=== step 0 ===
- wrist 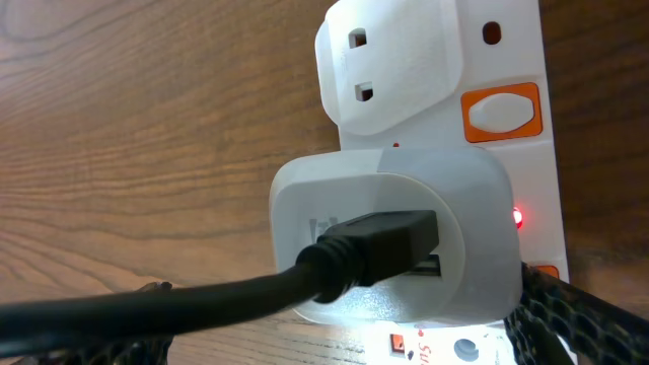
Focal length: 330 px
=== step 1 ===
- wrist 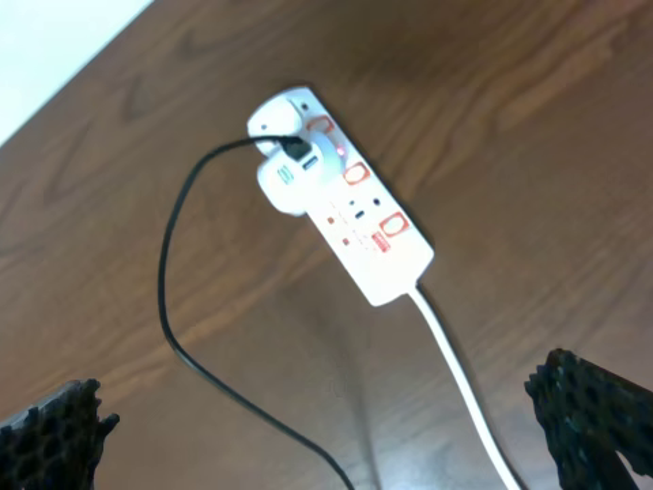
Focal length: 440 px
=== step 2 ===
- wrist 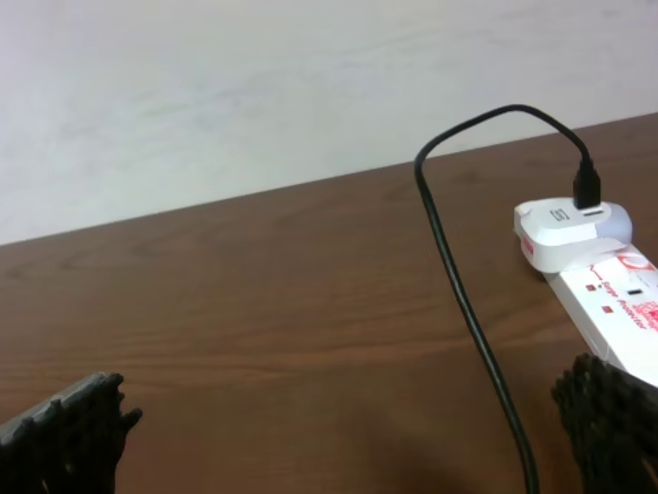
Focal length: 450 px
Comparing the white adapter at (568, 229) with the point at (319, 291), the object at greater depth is the point at (319, 291).
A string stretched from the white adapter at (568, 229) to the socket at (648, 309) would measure 6.8 cm.
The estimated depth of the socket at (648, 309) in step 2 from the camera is 27.0 cm.
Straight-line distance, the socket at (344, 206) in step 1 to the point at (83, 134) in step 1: 32.4 cm.
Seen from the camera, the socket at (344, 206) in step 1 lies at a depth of 37.0 cm.
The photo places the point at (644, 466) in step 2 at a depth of 6.5 cm.
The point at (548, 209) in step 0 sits 9.5 cm from the camera.
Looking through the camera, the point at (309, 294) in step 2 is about 40.6 cm away.
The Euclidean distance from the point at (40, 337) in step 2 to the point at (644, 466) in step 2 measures 52.6 cm.
